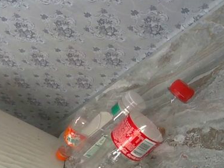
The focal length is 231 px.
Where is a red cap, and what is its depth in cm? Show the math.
Position in the image: (181, 90)
Edge pixels: (173, 82), (190, 99)
Size in pixels = sqrt((190 - 173)^2 + (99 - 82)^2) = 24 px
True size: about 3.0 cm
Distance = focal length * true size / size in pixels = 231 * 3.0 / 24 = 28.9 cm
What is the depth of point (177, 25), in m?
0.428
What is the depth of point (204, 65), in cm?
33.6
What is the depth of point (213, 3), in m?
0.382
